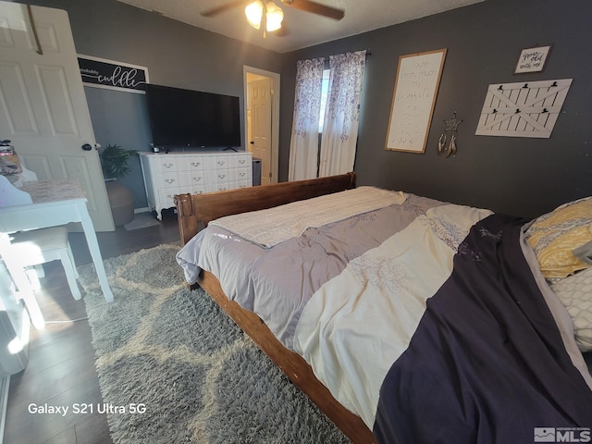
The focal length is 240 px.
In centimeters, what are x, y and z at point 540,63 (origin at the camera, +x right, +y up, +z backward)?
(213, 138, -208)

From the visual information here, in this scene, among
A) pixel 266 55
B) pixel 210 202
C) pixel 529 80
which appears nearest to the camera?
pixel 210 202

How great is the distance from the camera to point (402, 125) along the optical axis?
2988mm

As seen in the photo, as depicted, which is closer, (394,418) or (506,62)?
(394,418)

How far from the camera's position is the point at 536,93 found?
2131mm

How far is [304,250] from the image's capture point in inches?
46.8

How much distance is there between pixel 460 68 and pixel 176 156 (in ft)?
11.1

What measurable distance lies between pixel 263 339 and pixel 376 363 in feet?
2.37

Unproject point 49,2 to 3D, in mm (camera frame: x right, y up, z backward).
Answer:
(-2404, 2142, -2332)

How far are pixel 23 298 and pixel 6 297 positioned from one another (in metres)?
0.22

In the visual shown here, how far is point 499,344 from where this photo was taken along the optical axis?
27.8 inches

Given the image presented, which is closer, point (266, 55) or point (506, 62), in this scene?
point (506, 62)

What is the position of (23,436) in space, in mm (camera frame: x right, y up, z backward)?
(-1118, -879, -981)

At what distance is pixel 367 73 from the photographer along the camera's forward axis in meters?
3.15

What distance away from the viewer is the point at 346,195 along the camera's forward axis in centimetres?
213

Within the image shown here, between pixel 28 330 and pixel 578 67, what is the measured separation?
14.3 feet

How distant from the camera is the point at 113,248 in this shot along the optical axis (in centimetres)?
240

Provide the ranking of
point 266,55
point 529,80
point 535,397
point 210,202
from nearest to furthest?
point 535,397
point 210,202
point 529,80
point 266,55

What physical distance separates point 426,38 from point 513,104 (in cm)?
117

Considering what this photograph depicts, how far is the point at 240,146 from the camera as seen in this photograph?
4.00 m

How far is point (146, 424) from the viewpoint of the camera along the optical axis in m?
1.03

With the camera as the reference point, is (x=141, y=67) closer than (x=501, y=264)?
No

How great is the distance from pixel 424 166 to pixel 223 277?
2750 millimetres
